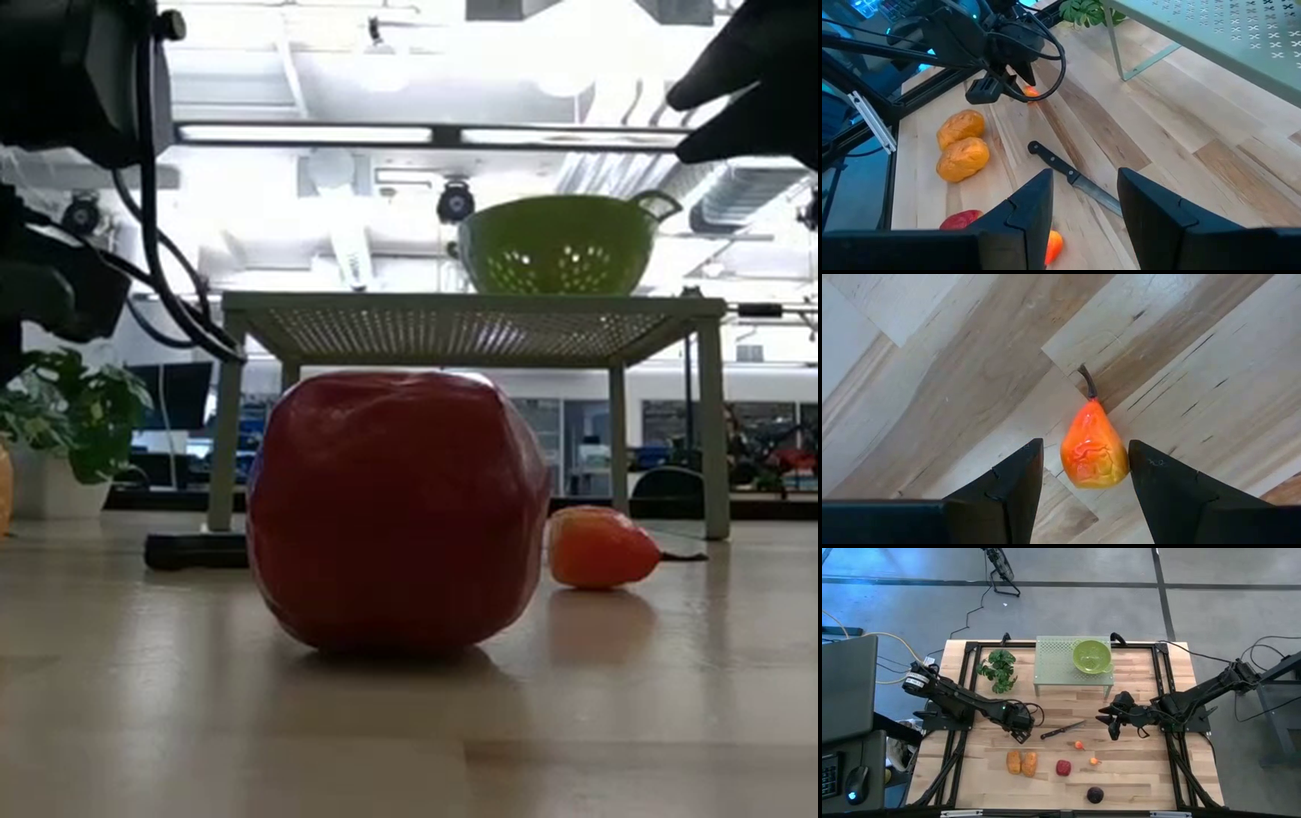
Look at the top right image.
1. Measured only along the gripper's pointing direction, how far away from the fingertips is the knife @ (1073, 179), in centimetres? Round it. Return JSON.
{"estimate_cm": 19}
